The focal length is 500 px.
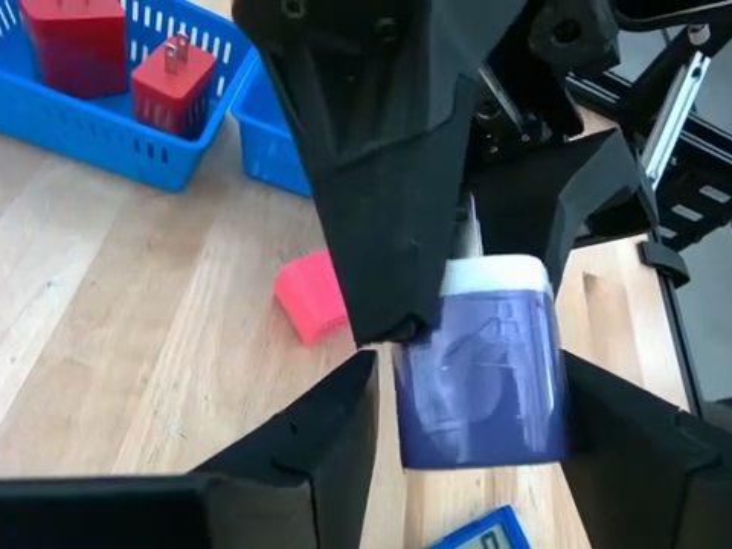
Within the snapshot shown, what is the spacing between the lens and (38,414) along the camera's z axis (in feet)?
0.744

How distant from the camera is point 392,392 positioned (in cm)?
28.8

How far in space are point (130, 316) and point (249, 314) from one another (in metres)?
0.058

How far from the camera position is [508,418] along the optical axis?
80mm

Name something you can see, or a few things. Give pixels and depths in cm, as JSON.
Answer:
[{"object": "pale violet-blue plug adapter", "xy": [476, 374], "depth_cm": 8.1}]

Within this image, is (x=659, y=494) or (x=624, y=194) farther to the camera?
(x=624, y=194)

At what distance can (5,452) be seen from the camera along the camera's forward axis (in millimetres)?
216

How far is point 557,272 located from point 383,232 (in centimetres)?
5.2

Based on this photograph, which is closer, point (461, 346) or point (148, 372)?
point (461, 346)

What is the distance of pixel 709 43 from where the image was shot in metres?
0.465

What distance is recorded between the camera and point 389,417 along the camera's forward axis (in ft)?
0.914

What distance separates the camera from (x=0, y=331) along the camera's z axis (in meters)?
0.239

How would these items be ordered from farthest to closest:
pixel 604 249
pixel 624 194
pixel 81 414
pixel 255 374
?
pixel 604 249
pixel 255 374
pixel 81 414
pixel 624 194

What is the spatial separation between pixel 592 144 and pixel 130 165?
0.249 meters

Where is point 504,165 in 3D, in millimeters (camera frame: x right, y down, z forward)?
(40, -31, 138)

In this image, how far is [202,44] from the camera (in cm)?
32.2

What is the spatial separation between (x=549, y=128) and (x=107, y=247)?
23.5 centimetres

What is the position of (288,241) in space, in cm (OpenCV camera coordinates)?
(-4.7, -2.0, 31.5)
